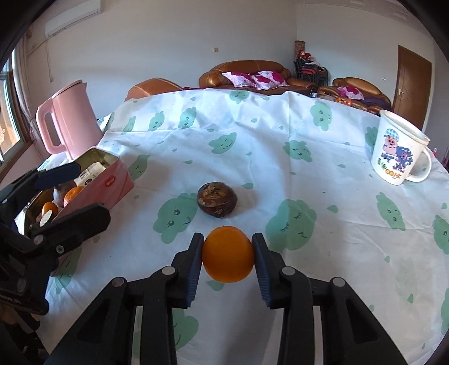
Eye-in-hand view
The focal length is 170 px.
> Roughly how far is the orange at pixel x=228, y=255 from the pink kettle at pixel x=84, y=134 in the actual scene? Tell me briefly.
Somewhere around 51.0 centimetres.
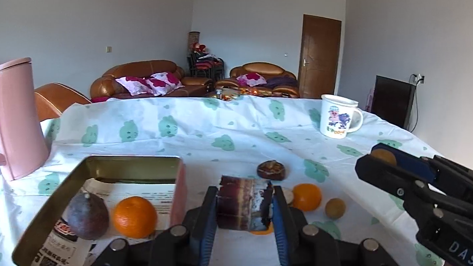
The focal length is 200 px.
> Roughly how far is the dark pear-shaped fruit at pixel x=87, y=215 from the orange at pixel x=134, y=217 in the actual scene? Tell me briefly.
Somewhere around 5.1 centimetres.
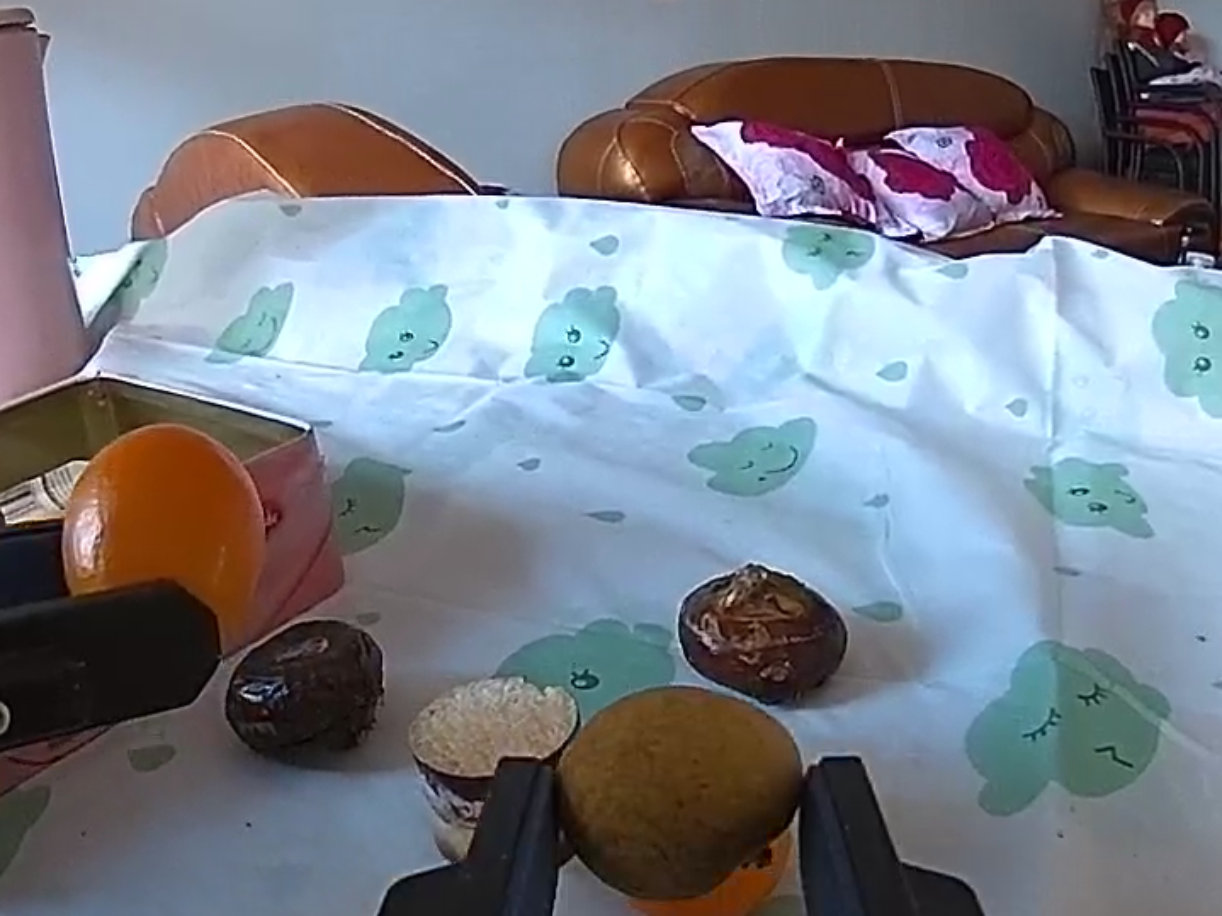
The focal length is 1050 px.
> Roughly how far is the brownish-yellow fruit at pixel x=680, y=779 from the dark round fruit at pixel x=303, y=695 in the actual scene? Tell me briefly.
Somewhere around 13.3 centimetres.
